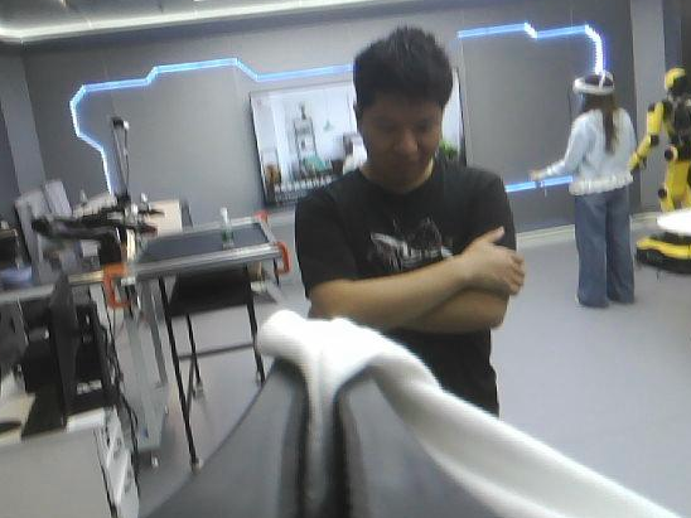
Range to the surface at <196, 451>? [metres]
2.96

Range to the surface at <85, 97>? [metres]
5.42

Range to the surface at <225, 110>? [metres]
5.53

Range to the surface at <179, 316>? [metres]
2.82

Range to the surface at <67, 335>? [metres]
2.06

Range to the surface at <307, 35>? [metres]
5.47

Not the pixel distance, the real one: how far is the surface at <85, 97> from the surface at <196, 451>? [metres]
3.76

